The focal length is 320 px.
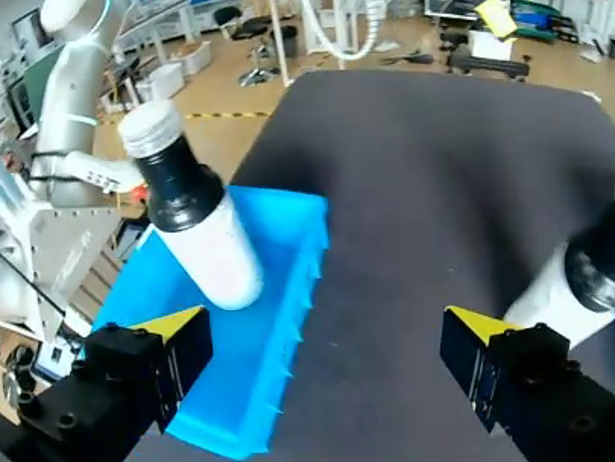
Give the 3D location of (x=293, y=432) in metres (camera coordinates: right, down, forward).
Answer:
(-0.016, 0.168, 0.230)

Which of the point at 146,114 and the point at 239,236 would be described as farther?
the point at 239,236

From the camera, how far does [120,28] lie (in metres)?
0.467

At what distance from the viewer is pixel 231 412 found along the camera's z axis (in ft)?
0.791

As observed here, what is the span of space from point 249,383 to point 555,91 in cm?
72.9

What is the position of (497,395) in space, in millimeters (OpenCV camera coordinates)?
(45, 42, 61)

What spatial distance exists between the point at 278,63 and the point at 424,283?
274.1 cm

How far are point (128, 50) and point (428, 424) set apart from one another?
5.864m

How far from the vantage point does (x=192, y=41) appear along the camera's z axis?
3.005 meters

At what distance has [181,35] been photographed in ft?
12.179

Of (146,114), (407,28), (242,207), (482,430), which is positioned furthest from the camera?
(407,28)

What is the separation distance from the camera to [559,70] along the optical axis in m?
2.002

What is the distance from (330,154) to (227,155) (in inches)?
58.73

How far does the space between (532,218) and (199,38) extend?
4.615 m

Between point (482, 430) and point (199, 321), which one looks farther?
point (482, 430)

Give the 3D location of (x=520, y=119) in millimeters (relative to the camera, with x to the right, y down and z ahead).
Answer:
(355, -183, 430)

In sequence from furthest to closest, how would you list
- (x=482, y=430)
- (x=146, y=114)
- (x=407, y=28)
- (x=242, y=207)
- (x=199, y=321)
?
(x=407, y=28), (x=242, y=207), (x=482, y=430), (x=146, y=114), (x=199, y=321)

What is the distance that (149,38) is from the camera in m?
3.857

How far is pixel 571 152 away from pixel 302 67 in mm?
2472

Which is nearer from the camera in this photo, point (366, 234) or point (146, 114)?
point (146, 114)

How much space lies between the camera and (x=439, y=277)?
29.6cm

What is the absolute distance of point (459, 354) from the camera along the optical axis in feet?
0.290

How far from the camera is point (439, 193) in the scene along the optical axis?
36.3 centimetres
